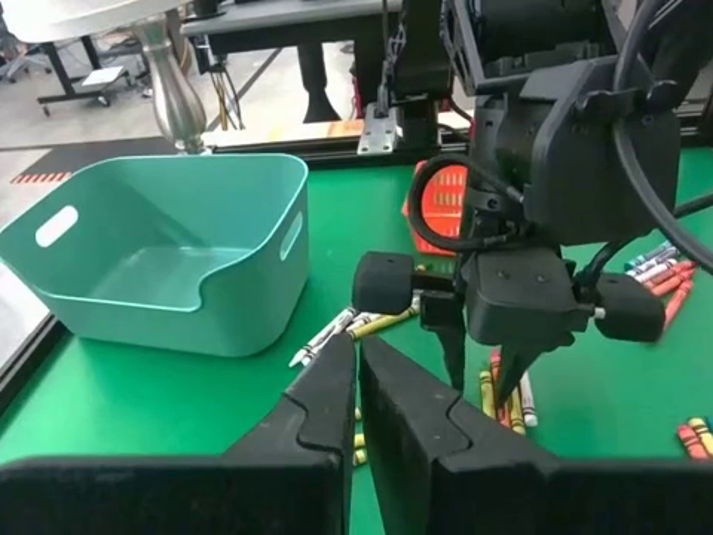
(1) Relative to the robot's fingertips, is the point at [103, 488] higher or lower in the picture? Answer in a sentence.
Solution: In the picture, the point at [103, 488] appears lower than the robot's fingertips.
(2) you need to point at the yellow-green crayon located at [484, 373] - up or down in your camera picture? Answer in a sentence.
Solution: For the fingers to point right at the yellow-green crayon located at [484, 373], the wrist-cam view says move down.
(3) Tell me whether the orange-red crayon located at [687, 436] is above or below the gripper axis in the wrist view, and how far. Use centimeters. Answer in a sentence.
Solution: On the wrist cam picture, the orange-red crayon located at [687, 436] is away from where the fingers aim, vertically, by 15.1 cm down.
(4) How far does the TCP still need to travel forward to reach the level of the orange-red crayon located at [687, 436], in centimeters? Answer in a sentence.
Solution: Depth-wise, along the approach, the orange-red crayon located at [687, 436] lies in front of the fingers by 16.0 cm.
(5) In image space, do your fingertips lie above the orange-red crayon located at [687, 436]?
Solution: Yes.
